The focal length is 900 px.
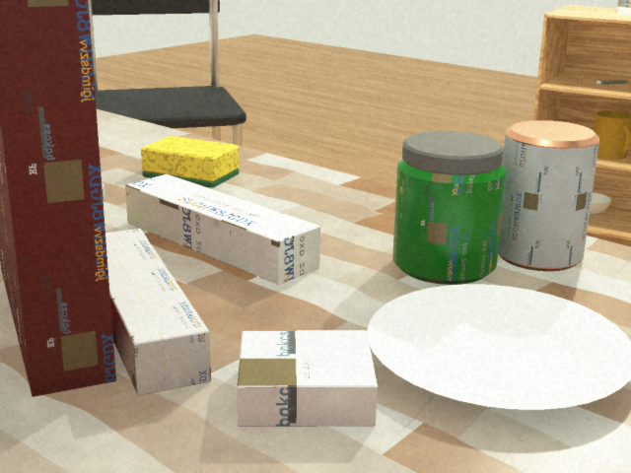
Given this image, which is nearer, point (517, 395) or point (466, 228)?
point (517, 395)

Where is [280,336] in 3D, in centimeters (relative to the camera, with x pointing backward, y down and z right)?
(-56.0, 6.3, -2.2)

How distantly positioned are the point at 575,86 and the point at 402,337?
1588 mm

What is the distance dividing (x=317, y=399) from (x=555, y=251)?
0.979 feet

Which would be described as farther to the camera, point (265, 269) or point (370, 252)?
point (370, 252)

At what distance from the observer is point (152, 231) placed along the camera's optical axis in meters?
0.80

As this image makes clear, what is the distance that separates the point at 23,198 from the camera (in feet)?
1.63

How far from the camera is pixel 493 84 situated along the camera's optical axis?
5272 millimetres

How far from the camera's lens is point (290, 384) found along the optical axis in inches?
19.92

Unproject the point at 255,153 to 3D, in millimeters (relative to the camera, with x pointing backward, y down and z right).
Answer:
(-1046, -97, -70)

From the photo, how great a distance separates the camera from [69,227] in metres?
0.51

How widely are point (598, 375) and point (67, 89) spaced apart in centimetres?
35.7

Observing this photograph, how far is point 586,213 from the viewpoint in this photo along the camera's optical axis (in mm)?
724

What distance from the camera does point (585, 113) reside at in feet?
7.22

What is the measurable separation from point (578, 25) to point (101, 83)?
353.0 centimetres

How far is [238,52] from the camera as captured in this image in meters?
6.15

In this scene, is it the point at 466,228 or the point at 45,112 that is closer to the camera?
the point at 45,112
